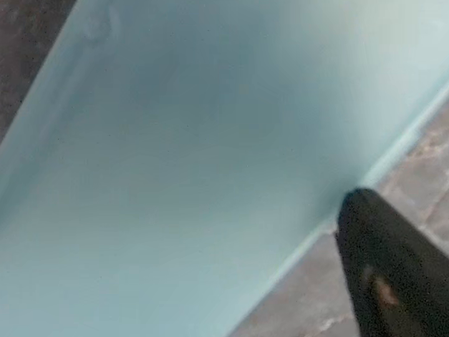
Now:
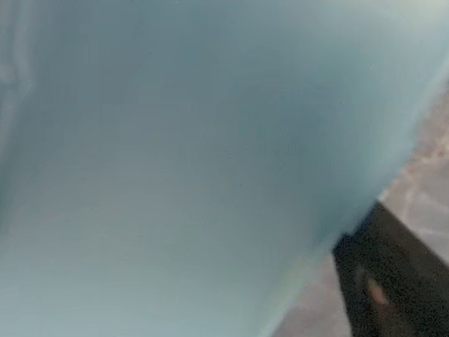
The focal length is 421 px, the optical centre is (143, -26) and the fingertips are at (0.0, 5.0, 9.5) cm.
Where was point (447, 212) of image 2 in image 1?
[413, 205]
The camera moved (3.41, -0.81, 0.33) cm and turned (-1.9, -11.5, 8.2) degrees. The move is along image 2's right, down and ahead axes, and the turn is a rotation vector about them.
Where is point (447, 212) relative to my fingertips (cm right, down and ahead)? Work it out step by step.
Match in image 1: (413, 205)
Lens distortion: small
With the camera's turn undone = (413, 205) rotated by (1.9, 11.5, -8.2) degrees = (582, 173)
Parallax in x = 582 - 447 = 135 px
Pixels from centre = 582 - 143 = 439 px
Depth = (focal length × move right - pixels from centre × move ahead) / parallax = (421 × 3.41 - 439 × 0.33) / 135 = (1435.61 - 144.87) / 135 = 1290.74 / 135 = 9.6 cm
Right of the camera ≈ 7.0 cm
Down from the camera ≈ 5.1 cm
Offset = (right, down, depth) - fingertips = (7.0, 5.1, 9.6) - (0.0, 5.0, 9.5) = (7.0, 0.1, 0.1) cm
Between the fingers? no
